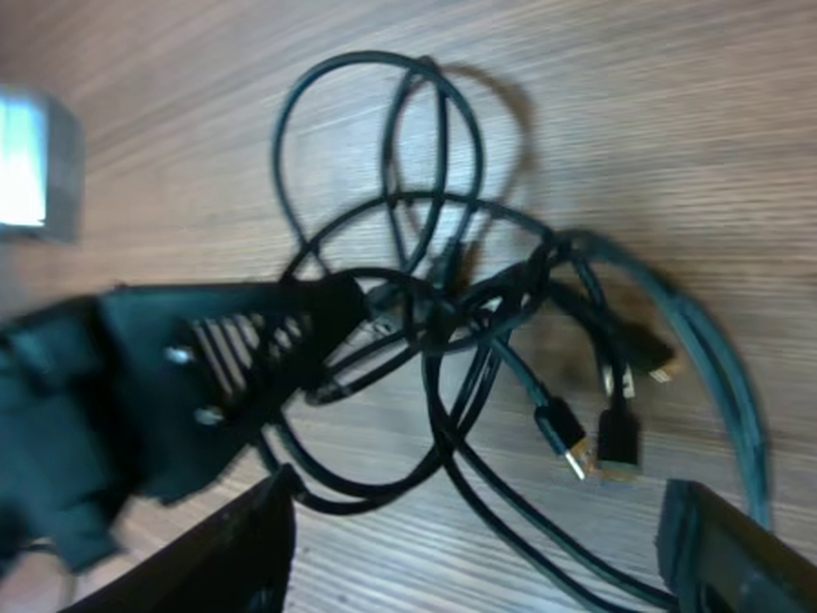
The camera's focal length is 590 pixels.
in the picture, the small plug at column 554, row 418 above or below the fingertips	Above.
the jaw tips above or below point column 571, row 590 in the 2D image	Above.
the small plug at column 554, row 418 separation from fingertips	17 centimetres.
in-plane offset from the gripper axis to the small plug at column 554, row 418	3 centimetres right, 9 centimetres down.
